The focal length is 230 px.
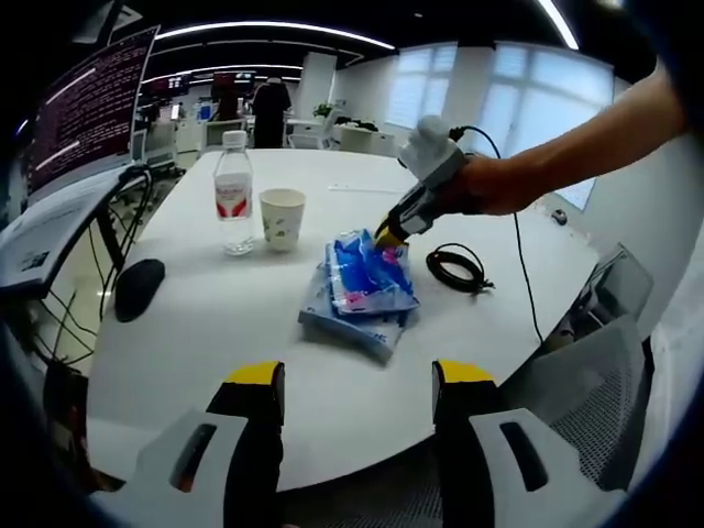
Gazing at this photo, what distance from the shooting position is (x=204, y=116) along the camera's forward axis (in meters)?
3.50

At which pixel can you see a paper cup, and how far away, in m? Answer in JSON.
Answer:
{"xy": [282, 218], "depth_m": 0.297}

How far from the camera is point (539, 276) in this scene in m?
0.44

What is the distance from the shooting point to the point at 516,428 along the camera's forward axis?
0.05m

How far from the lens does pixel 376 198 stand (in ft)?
1.98

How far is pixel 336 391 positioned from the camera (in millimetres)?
187

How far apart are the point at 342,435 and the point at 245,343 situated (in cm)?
12.8

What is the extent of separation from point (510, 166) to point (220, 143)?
255.9 cm

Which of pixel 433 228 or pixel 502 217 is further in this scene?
pixel 502 217

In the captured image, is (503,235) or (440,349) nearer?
(440,349)

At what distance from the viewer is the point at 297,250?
0.35m

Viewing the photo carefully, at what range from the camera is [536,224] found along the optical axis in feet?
2.86

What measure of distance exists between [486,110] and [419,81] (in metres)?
1.57

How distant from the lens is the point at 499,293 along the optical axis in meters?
0.36

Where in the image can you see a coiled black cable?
[460, 266]

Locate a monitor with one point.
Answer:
[88, 111]

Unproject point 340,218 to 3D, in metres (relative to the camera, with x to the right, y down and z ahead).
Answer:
(-0.037, -0.088, 0.465)

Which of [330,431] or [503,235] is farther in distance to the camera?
[503,235]

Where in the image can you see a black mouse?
(139, 289)

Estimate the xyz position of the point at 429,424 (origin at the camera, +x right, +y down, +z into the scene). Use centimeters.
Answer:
(6.6, 15.0, 16.9)

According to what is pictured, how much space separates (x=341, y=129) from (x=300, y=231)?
11.131 ft

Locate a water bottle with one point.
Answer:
(233, 193)
